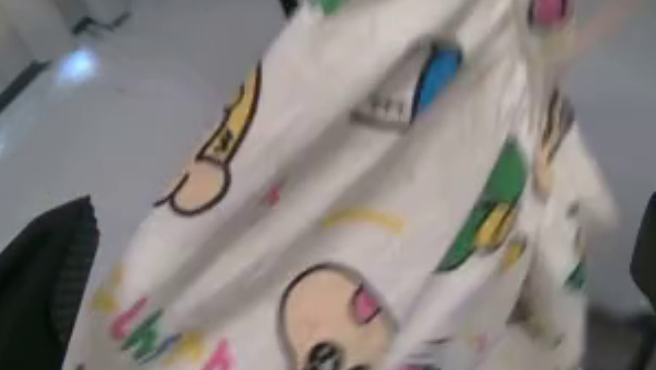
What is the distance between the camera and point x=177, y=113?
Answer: 1.52 m
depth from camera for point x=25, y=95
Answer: 1.63 m
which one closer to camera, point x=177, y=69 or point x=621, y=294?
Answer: point x=621, y=294
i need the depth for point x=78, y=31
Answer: 1.70 m
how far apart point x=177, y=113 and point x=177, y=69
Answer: 0.12 m
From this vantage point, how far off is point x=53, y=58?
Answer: 1.62 m
